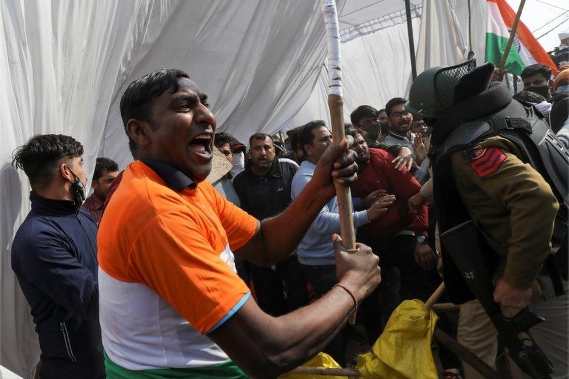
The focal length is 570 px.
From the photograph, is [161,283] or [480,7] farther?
[480,7]

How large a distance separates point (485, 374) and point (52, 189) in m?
2.36

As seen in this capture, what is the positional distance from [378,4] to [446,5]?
31.2 feet

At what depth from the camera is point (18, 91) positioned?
9.36 ft

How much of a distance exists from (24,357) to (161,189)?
6.75 feet

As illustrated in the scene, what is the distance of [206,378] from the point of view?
155 centimetres

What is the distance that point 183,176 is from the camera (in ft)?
5.30

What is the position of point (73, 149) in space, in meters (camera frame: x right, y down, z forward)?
(-1.06, -0.20, 2.86)

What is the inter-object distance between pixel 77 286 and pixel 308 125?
7.60 ft

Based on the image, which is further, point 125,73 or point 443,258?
point 125,73

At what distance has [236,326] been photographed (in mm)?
1351

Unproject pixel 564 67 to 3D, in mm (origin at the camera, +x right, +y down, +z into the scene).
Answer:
(2430, -1057, 4961)

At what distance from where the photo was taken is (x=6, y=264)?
2.85 m

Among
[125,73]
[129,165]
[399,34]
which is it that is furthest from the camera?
[399,34]

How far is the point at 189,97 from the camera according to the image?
1.70 m

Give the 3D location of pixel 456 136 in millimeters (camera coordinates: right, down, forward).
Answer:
(805, -247, 2676)

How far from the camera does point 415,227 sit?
13.8 feet

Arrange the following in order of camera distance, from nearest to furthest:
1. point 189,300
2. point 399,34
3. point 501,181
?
1. point 189,300
2. point 501,181
3. point 399,34

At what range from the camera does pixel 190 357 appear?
4.99 feet

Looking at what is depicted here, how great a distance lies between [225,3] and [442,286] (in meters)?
2.80

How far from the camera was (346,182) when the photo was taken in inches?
78.7

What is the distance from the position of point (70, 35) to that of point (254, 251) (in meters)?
1.82

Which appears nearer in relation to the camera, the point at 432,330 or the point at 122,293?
the point at 122,293
